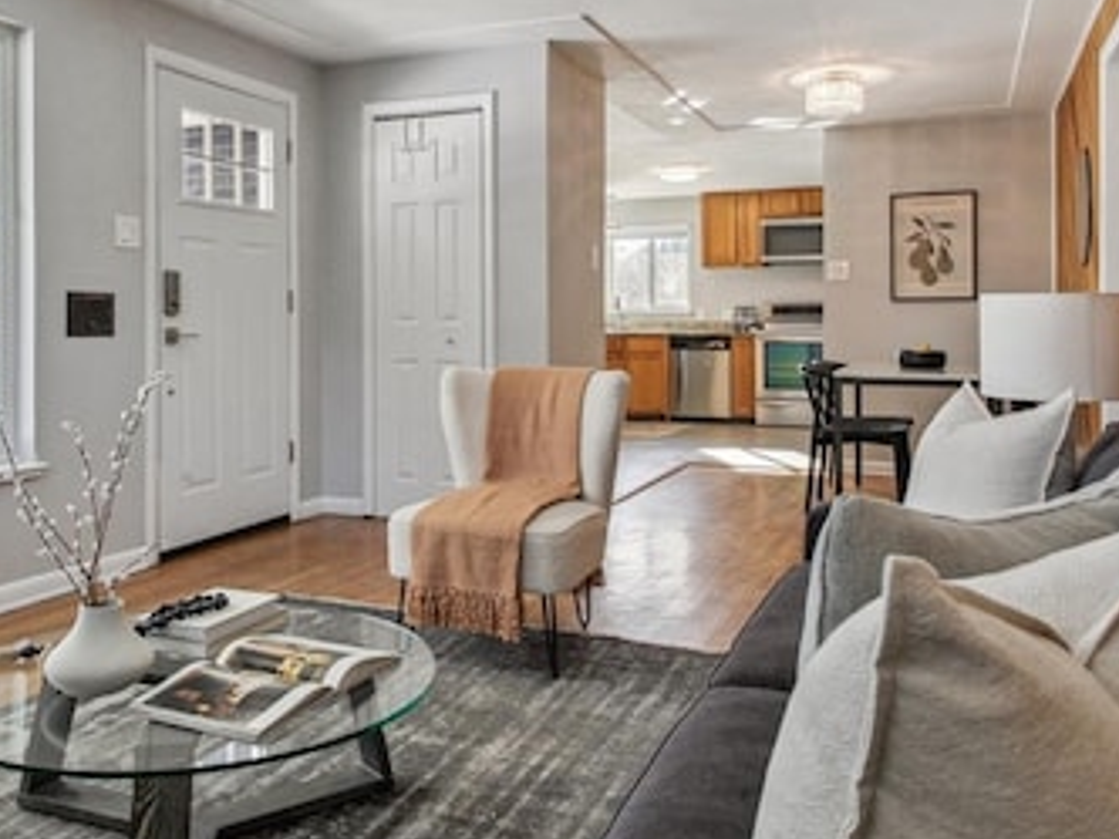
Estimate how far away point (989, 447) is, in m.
1.951
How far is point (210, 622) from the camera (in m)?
2.156
